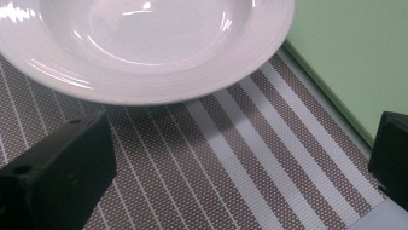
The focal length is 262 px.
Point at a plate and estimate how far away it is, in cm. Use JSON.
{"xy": [139, 41], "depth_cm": 19.9}
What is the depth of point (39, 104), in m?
0.169
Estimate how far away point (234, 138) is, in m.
0.175
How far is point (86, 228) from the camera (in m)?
0.140
